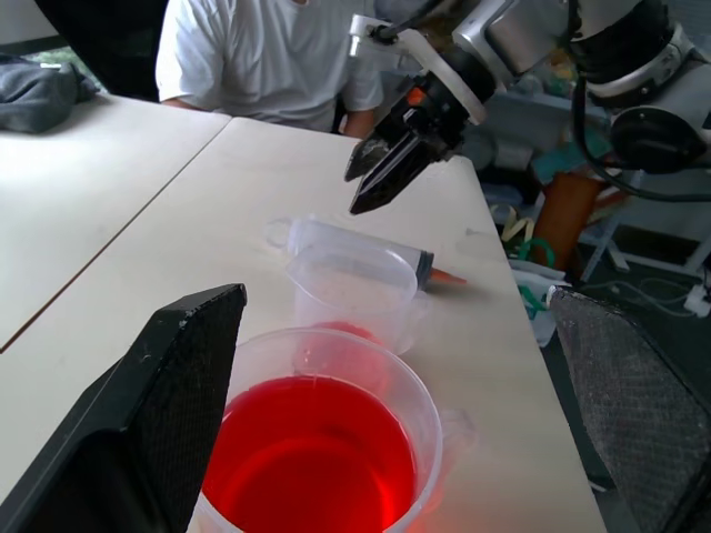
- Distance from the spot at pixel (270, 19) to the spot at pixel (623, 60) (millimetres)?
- The spot at pixel (623, 60) and the spot at pixel (270, 19) are 769 millimetres apart.
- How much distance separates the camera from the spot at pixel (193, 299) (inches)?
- The spot at pixel (193, 299) is at a depth of 3.3 inches.
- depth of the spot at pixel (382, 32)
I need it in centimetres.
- The camera sees the spot at pixel (382, 32) at a depth of 29.5 centimetres.
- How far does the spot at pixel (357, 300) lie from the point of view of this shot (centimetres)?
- The depth of the spot at pixel (357, 300) is 36.7 centimetres.
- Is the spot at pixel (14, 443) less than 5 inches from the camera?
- no
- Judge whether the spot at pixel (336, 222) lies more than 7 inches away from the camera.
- yes
